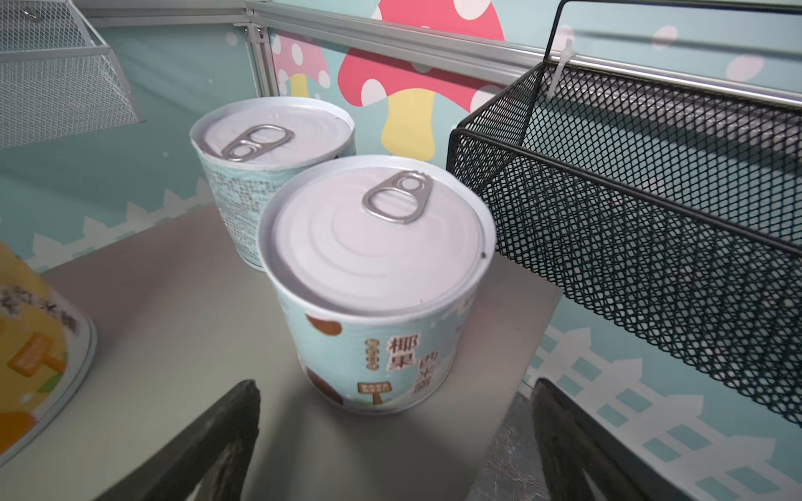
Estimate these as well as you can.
How far apart are the fingertips and the white pull-tab lid at pixel 380,256? ~5 centimeters.
